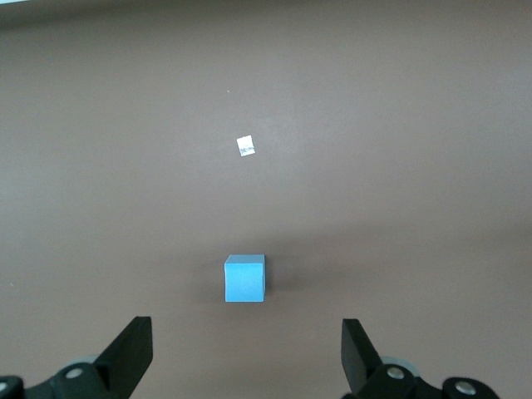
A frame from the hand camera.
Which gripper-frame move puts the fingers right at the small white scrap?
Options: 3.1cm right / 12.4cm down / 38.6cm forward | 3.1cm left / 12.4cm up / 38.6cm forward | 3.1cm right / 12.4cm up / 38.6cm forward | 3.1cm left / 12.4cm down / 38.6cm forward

3.1cm left / 12.4cm up / 38.6cm forward

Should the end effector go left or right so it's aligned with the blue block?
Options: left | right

left

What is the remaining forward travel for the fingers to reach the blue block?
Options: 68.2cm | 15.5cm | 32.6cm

32.6cm

